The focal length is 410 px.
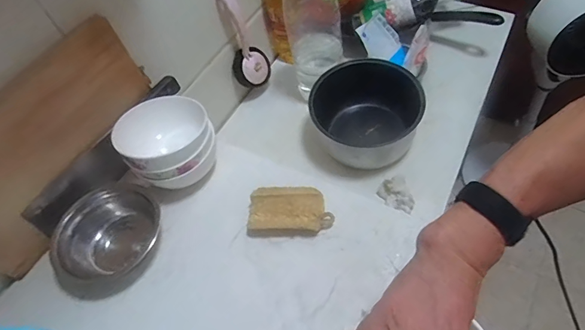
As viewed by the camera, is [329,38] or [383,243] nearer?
[383,243]

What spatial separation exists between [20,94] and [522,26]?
105.6 cm

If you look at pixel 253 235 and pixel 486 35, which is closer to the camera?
pixel 253 235

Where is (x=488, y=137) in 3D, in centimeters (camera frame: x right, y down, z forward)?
(78.5, -10.8, 155.4)

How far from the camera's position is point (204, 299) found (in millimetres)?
537

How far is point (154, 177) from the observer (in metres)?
0.56

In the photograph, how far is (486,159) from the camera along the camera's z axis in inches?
61.68

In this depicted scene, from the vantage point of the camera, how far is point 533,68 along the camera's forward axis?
1.07 meters

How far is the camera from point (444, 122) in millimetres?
792

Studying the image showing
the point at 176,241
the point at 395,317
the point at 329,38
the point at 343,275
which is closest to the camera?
the point at 395,317

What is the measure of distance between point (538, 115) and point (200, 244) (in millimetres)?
1139

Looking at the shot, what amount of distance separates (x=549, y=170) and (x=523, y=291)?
1166mm

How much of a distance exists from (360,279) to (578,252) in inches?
47.41

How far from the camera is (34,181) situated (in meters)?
0.56

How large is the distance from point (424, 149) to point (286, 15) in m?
0.36

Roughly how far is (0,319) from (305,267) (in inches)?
14.68

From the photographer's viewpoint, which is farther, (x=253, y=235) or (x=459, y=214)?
(x=253, y=235)

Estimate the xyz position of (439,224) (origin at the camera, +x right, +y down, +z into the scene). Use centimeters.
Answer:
(12.8, 5.1, 34.4)

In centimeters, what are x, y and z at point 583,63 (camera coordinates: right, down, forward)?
(71.7, -24.7, 91.9)

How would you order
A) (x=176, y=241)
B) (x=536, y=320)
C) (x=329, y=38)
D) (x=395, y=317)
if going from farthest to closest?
(x=536, y=320)
(x=329, y=38)
(x=176, y=241)
(x=395, y=317)

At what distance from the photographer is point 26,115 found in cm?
52.9

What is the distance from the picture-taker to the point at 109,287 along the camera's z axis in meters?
0.57

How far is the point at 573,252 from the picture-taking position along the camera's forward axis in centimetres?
132.7
